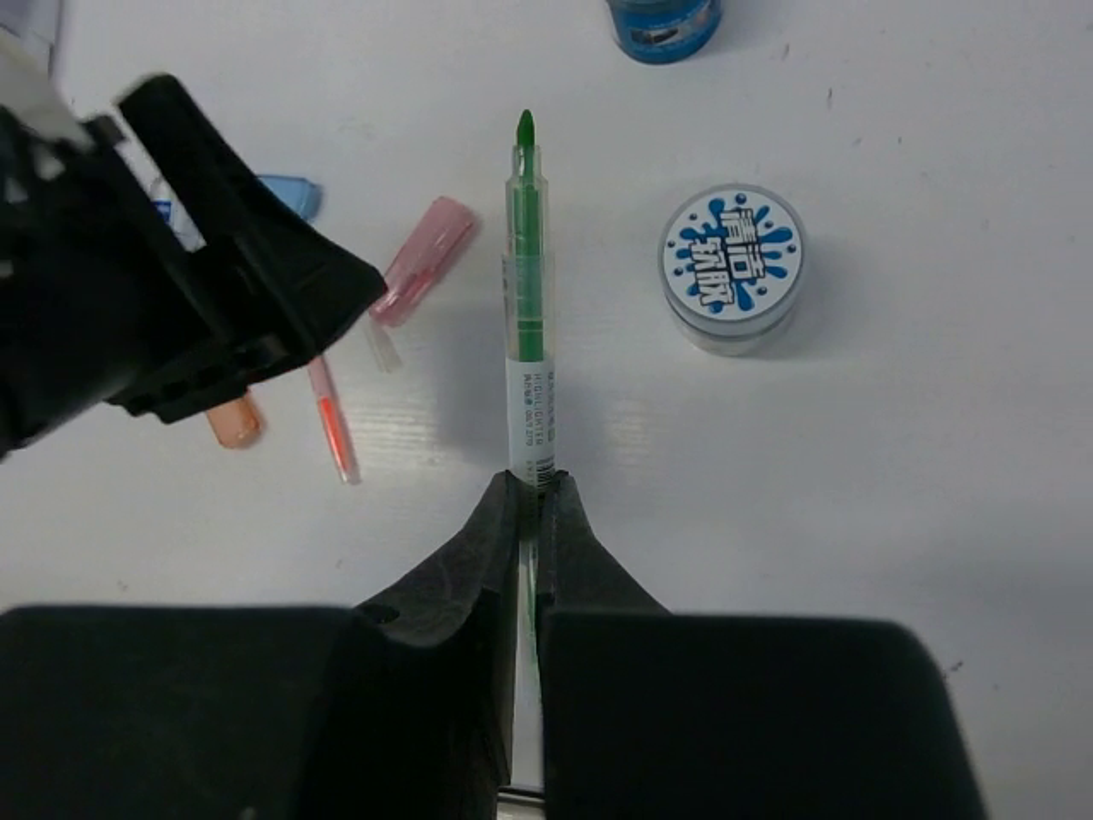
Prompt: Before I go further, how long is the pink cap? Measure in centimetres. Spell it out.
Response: eight centimetres

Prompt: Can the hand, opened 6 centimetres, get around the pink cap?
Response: yes

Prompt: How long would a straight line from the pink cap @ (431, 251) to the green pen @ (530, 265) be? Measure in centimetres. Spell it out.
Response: twenty-eight centimetres

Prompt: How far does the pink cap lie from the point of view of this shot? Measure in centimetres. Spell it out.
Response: thirty-nine centimetres

